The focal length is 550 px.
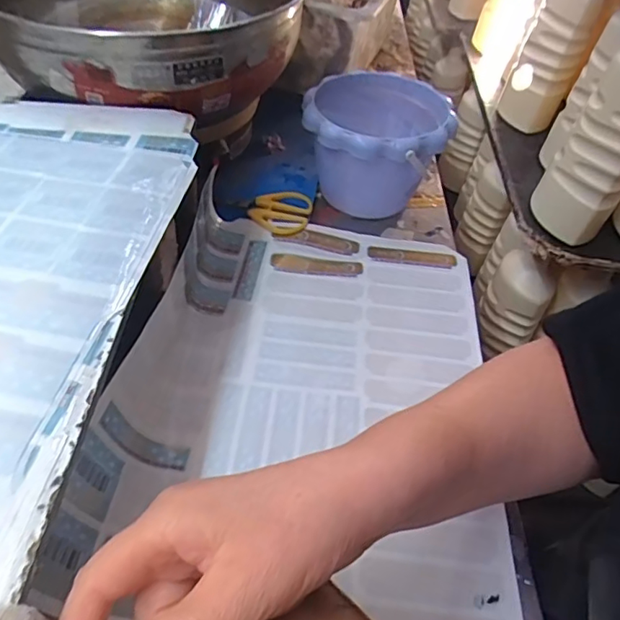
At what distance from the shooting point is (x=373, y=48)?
874mm

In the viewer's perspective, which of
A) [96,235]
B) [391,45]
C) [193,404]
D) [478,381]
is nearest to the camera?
[478,381]

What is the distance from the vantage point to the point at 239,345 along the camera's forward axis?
48.6 cm

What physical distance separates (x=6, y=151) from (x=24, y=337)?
0.195m

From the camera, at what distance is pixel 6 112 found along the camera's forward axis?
473 millimetres

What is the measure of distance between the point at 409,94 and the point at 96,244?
397 millimetres

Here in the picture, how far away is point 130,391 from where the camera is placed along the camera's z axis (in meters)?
0.415

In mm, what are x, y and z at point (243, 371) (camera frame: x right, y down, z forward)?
(-56, 52, 465)

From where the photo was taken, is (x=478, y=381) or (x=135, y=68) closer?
(x=478, y=381)

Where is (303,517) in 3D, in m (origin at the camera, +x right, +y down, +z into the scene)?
(-0.003, 0.081, 0.215)

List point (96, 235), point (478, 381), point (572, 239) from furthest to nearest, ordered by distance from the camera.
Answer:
point (572, 239) → point (96, 235) → point (478, 381)

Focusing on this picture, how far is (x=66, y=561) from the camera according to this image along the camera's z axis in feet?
1.064

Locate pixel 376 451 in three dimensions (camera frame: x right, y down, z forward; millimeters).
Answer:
(30, 63, 246)

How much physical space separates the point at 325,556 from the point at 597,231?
50.4 cm

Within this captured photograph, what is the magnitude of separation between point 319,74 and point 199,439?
54.5 centimetres

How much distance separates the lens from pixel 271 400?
447 millimetres

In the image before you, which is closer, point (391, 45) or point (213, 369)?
point (213, 369)

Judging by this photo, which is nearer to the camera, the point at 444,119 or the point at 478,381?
the point at 478,381

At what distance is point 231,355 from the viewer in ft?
1.565

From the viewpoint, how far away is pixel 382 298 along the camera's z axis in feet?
1.755

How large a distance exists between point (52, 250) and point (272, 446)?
0.208 metres

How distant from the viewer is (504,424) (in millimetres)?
289

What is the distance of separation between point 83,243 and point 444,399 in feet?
0.823
